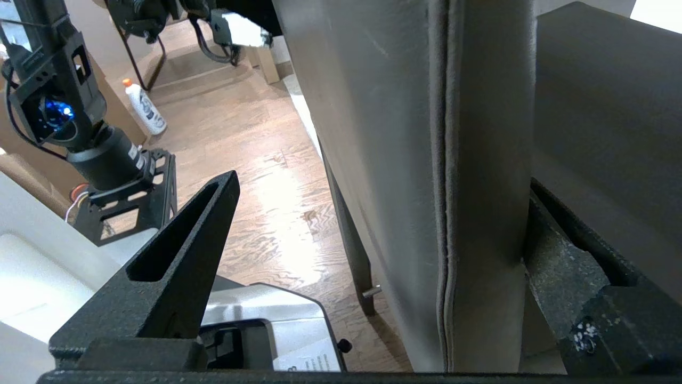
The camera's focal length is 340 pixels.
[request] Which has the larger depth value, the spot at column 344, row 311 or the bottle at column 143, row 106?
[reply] Looks like the bottle at column 143, row 106.
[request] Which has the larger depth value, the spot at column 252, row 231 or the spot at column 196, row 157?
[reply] Looks like the spot at column 196, row 157.
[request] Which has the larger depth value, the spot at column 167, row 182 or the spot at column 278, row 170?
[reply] Looks like the spot at column 278, row 170.
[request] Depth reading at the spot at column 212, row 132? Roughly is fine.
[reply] 1.5 m from the camera.
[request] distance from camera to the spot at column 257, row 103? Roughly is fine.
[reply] 1.6 m from the camera.
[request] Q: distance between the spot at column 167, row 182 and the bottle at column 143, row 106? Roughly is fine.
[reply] About 1.2 m apart.
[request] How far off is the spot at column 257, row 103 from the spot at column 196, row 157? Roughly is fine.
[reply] Roughly 0.4 m in a straight line.
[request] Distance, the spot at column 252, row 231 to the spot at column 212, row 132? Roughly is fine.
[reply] approx 0.7 m
